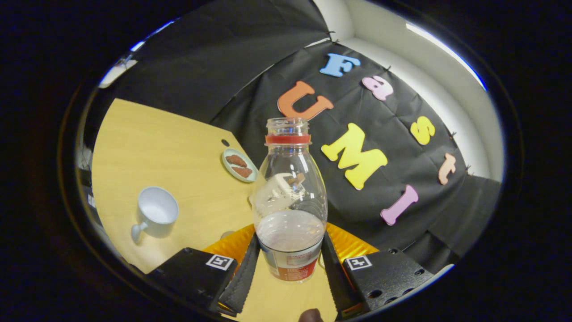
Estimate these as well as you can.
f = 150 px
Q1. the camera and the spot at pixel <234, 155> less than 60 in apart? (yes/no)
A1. yes

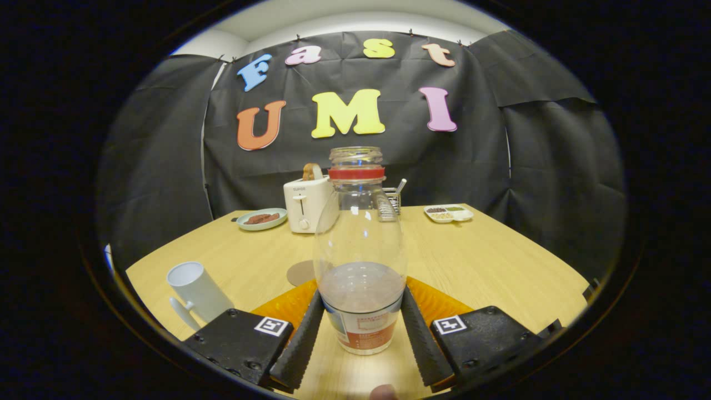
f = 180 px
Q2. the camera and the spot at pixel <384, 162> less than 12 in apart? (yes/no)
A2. no

